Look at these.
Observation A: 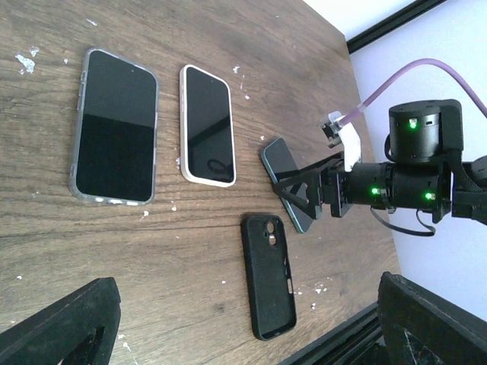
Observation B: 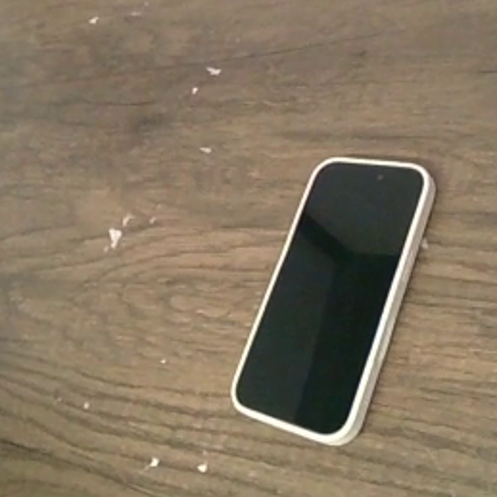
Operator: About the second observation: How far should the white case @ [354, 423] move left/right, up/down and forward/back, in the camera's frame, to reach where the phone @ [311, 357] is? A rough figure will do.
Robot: 2 cm to the left, then 2 cm up, then 3 cm forward.
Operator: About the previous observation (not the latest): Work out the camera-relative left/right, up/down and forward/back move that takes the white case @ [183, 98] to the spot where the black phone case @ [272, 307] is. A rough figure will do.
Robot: 11 cm to the right, then 26 cm down, then 3 cm forward.
